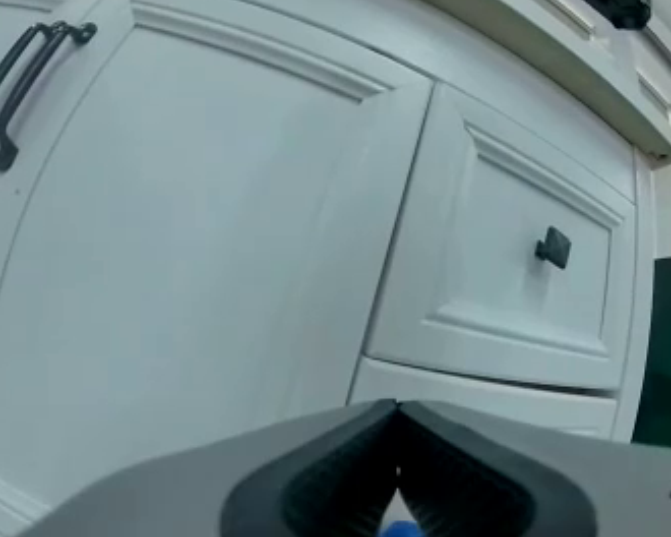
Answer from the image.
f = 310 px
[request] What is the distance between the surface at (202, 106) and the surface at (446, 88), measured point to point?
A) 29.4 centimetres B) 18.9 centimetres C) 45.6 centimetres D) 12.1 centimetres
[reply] B)
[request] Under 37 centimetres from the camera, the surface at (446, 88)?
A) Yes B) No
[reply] A)
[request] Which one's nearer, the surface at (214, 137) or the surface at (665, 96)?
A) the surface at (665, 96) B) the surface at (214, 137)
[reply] B)
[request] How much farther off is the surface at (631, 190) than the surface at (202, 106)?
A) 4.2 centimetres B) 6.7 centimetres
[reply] B)
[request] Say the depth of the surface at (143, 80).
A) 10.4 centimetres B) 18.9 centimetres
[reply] B)
